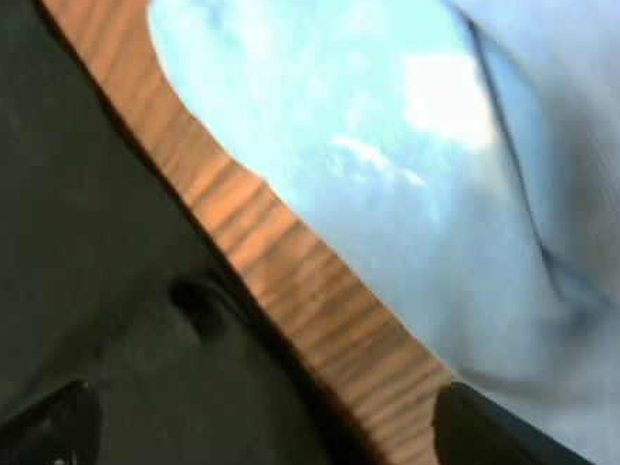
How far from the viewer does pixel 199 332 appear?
0.16m

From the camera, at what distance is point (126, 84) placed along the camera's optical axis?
0.493 feet

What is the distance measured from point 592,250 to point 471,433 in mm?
41

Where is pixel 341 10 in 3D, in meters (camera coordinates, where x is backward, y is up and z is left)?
(-0.099, 0.047, -0.006)

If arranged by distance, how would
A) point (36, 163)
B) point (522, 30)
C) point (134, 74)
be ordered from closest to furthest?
point (522, 30) → point (134, 74) → point (36, 163)

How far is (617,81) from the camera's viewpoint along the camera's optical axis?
81mm

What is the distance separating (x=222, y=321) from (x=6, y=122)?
0.12m

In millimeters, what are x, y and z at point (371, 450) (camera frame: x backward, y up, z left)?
(-146, -69, -19)

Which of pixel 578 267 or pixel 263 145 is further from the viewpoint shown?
pixel 263 145

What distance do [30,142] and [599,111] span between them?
185 mm

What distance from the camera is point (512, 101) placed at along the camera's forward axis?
0.09m

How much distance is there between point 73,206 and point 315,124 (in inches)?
4.49

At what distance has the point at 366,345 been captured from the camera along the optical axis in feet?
0.46

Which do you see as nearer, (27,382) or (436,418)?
(436,418)

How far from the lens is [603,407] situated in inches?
3.98

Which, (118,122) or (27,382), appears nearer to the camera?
(118,122)

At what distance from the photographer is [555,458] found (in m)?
0.06

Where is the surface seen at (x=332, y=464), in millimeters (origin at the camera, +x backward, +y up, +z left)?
(-153, -77, -7)

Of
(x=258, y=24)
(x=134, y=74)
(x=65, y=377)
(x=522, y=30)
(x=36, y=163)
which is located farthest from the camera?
(x=65, y=377)

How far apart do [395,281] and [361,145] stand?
3.4cm

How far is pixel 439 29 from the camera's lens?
0.09 meters

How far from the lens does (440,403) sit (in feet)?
0.31
